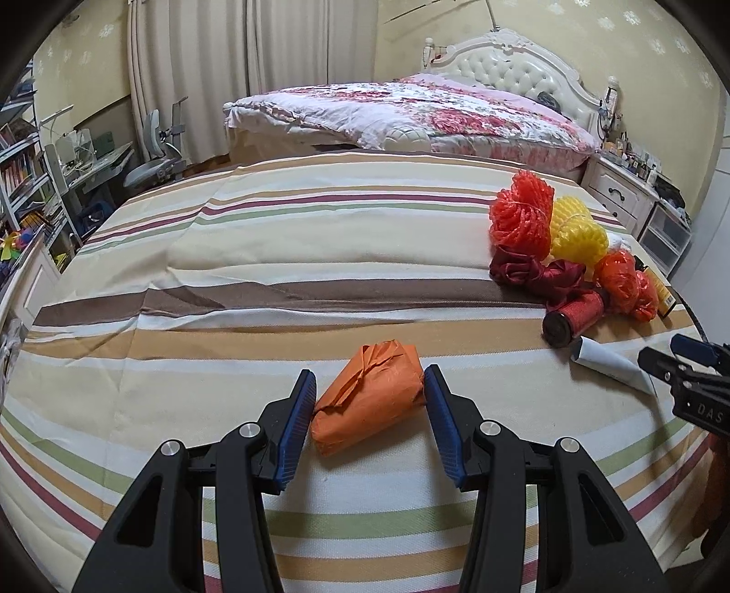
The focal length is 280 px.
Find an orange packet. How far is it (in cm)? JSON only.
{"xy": [370, 395], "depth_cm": 10.6}
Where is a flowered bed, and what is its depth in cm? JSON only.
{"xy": [411, 109], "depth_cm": 56.9}
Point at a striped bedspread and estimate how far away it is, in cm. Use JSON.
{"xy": [283, 236], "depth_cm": 21.1}
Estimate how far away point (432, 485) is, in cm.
10.0
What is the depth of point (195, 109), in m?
1.644
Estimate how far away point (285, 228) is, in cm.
22.0
